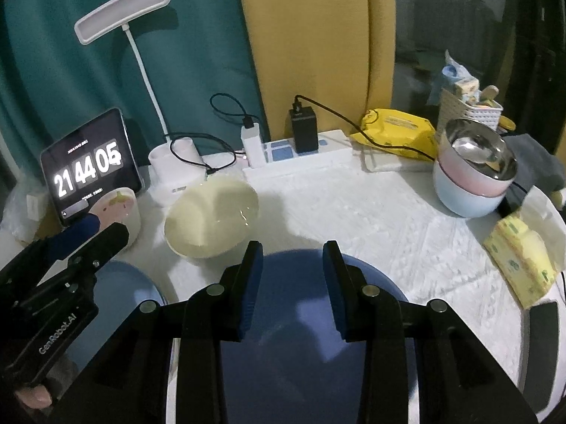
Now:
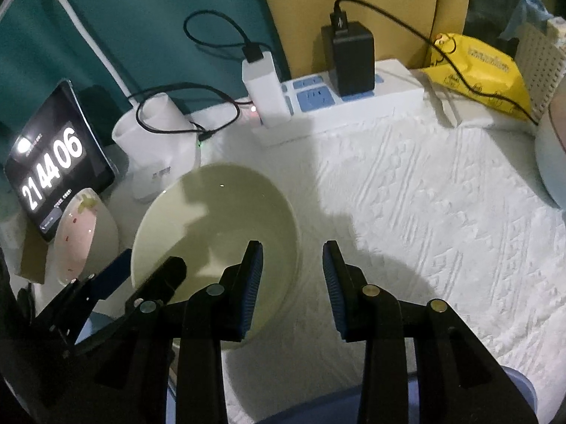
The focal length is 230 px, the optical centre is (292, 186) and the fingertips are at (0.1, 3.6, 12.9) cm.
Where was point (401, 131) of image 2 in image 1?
[334, 174]
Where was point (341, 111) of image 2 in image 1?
[297, 161]
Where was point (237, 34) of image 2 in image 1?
[240, 109]
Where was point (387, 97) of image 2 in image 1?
[326, 154]
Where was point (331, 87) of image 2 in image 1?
[293, 147]
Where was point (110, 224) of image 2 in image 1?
[137, 218]
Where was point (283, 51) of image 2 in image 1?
[267, 123]
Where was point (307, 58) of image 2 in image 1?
[281, 129]
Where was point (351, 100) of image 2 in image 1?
[303, 155]
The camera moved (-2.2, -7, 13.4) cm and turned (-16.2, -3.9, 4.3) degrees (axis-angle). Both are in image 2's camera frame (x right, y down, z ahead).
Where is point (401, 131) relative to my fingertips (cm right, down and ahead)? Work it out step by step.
Match in image 1: (334, 174)
Lens distortion: too large to triangulate
Depth by eye ~ 20.6 cm
Right of the camera ~ 10.8 cm
Down from the camera ~ -5.5 cm
From the fingertips = (right, down, depth) - fingertips = (10.8, -5.5, 20.6) - (0.1, 3.6, 12.9) = (10.7, -9.1, 7.7) cm
Between the fingers? no
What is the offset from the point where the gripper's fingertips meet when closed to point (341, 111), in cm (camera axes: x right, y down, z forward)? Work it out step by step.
Match in image 1: (297, 161)
Lens distortion: too large to triangulate
Depth by eye ~ 21.1 cm
Right of the camera ~ 4.8 cm
Down from the camera ~ -7.3 cm
From the fingertips = (right, down, depth) - fingertips = (4.8, -7.3, 21.1) - (0.1, 3.6, 12.9) = (4.7, -10.9, 8.2) cm
Between the fingers? no
